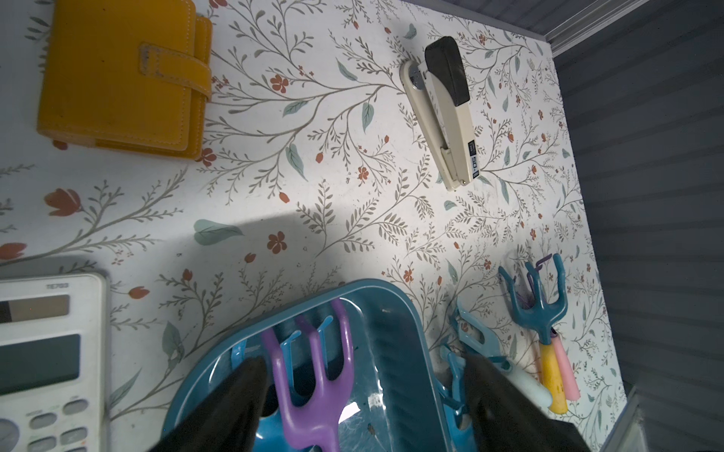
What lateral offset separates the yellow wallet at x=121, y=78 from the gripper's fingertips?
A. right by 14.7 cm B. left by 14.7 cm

B

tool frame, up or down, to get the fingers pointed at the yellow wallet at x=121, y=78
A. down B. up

B

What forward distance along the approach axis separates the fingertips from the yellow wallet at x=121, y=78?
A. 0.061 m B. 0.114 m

B

